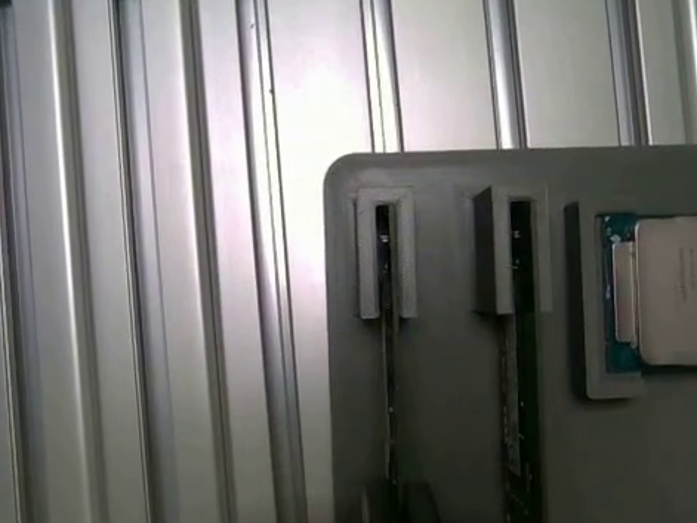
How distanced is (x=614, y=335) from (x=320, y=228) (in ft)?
0.303

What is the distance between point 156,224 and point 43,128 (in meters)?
0.047

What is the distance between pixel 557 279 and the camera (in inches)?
6.88

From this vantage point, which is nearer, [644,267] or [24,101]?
[644,267]

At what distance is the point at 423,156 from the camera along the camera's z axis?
0.589 ft

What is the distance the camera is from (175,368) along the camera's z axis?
18.2 cm

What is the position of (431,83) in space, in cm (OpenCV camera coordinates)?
(2.6, -5.7, 18.7)

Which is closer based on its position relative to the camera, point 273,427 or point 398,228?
point 398,228

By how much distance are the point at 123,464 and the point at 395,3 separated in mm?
170

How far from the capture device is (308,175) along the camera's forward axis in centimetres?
18.5

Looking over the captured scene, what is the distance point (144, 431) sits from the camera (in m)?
0.181

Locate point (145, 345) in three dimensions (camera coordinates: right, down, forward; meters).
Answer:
(-0.064, 0.027, 0.184)

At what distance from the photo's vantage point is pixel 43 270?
183mm

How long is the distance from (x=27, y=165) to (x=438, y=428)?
0.152m

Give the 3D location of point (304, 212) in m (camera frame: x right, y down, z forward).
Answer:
(-0.014, -0.015, 0.184)

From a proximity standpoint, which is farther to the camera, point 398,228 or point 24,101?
point 24,101

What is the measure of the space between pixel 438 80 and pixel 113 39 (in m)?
0.105

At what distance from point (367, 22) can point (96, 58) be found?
88 mm

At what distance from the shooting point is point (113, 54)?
0.616 feet

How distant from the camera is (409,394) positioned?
0.569ft

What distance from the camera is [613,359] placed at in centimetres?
16.5
